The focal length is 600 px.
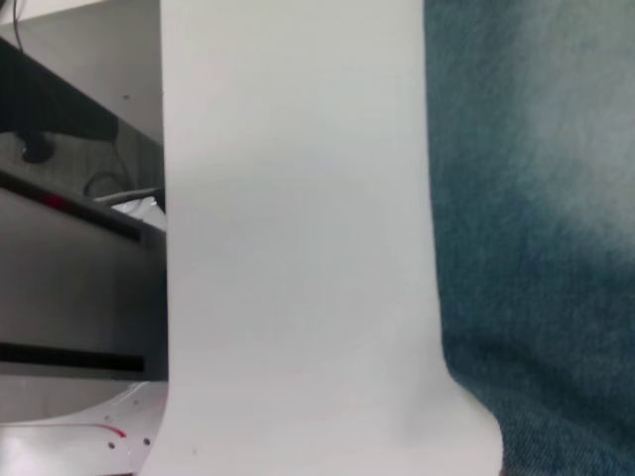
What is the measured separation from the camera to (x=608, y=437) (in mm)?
206

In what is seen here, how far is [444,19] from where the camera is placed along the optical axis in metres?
0.258

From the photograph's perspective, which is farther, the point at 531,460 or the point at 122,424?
the point at 122,424

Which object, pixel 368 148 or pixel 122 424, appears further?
pixel 122 424

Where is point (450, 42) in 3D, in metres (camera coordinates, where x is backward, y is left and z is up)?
(-0.255, -0.054, 0.084)

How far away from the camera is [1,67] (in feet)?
2.211

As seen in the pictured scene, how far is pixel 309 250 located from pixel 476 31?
11.6 centimetres

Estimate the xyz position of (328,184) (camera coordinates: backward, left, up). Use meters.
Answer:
(-0.264, -0.002, 0.024)

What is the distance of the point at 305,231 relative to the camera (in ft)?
0.862

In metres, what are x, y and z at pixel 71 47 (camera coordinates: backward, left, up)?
(-0.692, 0.287, 0.220)

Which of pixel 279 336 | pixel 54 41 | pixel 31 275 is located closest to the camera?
pixel 279 336

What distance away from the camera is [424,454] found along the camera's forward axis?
0.737 feet

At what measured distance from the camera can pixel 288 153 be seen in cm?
27.5

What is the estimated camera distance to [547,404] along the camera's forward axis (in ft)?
0.701

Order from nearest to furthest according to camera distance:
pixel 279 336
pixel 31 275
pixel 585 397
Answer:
pixel 585 397 → pixel 279 336 → pixel 31 275

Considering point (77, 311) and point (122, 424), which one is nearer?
point (77, 311)

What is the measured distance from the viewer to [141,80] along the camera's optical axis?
2.477 feet

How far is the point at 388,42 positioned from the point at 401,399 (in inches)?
6.06

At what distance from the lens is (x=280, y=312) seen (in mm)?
258

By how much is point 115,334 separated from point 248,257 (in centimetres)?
38.8

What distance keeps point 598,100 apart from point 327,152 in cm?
11.0

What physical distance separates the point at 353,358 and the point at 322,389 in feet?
0.058

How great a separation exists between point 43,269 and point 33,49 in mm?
300
